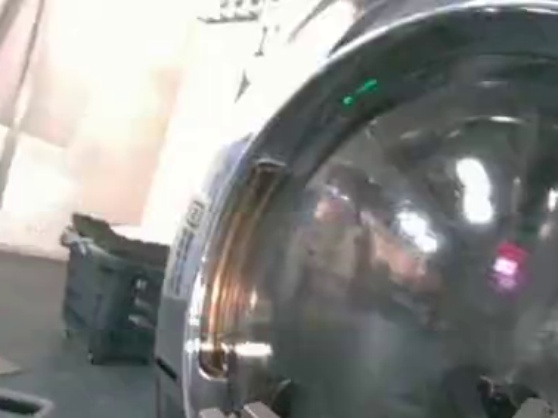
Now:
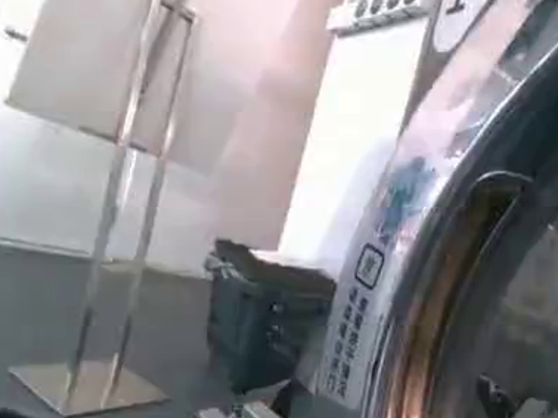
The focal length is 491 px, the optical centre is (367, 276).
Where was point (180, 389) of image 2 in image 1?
[34, 362]
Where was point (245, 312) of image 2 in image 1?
[105, 285]
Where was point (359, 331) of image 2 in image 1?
[181, 251]
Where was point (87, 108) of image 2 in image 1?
out of view
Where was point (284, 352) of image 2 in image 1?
[145, 324]
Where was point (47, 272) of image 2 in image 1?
out of view
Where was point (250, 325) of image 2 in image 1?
[110, 298]
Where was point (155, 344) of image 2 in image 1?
[3, 321]
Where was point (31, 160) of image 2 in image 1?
out of view
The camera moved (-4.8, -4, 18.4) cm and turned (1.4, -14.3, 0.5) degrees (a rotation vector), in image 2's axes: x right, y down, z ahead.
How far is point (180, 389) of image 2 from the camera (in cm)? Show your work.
Match in image 1: (34, 362)
Lens distortion: small
With the camera's turn undone = (34, 362) rotated by (-1.4, 14.3, -0.5) degrees = (190, 365)
Disparity in y = 365 − 389 = -24 px
Pixels from centre = 365 − 276 = 89 px
Depth = (focal length × move down − pixels from centre × move ahead) / disparity = (491 × (-4) − 89 × 18.4) / (-24) = (-1964 − 1637.6) / (-24) = -3601.6 / (-24) = 150.1 cm
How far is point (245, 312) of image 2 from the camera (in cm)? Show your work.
Match in image 1: (105, 285)
Lens distortion: small
With the camera's turn undone = (105, 285) rotated by (-1.4, 14.3, -0.5) degrees = (247, 297)
Disparity in y = 297 − 312 = -15 px
Pixels from centre = 297 − 276 = 21 px
Depth = (focal length × move down − pixels from centre × move ahead) / disparity = (491 × (-4) − 21 × 18.4) / (-15) = (-1964 − 386.4) / (-15) = -2350.4 / (-15) = 156.7 cm
